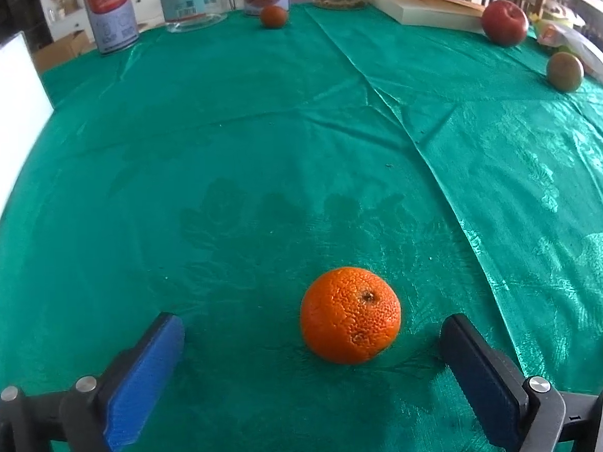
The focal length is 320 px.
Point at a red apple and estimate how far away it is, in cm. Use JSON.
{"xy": [506, 24], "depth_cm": 28.2}
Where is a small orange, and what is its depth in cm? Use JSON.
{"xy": [349, 313], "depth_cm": 9.0}
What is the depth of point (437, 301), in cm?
11.8
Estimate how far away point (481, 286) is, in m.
0.121
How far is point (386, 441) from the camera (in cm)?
8.7
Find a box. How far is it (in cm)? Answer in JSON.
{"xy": [73, 45], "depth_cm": 162.4}
